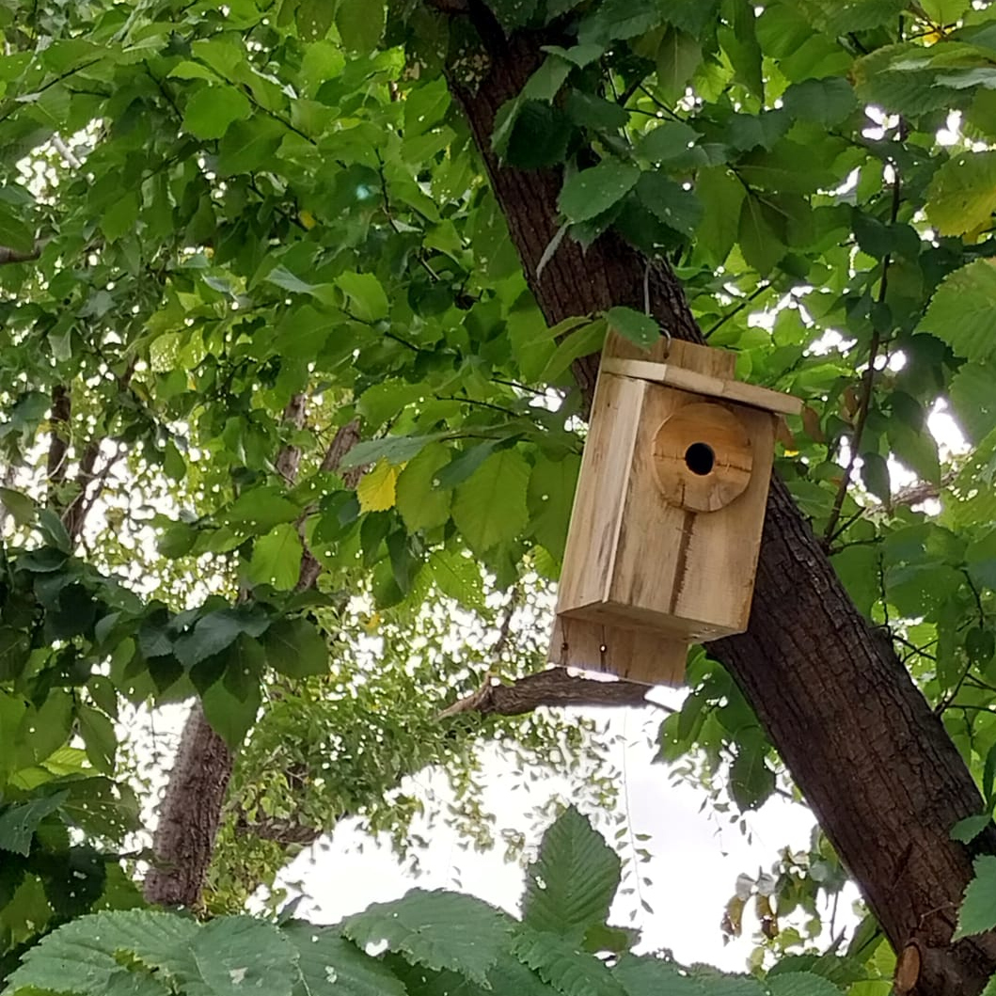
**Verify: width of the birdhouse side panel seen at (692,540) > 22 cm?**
nope

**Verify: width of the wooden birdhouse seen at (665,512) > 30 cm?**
nope

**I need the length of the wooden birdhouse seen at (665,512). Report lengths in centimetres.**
approx. 30.3 cm

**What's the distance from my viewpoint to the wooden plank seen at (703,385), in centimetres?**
approx. 172.0 cm

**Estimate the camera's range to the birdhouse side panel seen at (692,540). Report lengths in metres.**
approx. 1.710 m

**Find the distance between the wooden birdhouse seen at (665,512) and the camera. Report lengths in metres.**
approx. 1.705 m

